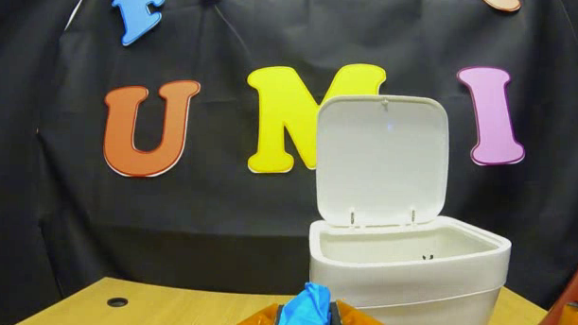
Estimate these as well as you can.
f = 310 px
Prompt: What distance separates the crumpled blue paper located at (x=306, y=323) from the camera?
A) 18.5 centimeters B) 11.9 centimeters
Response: B

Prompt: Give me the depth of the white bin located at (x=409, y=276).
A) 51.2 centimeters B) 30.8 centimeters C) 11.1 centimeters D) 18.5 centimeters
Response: D

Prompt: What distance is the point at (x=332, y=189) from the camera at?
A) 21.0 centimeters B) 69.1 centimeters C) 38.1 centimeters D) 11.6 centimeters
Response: C

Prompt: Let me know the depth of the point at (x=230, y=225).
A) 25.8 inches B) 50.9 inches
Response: A

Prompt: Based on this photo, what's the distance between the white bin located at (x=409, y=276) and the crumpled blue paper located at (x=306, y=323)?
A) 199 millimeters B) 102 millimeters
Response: B

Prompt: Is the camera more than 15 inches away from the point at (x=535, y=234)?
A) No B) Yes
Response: B

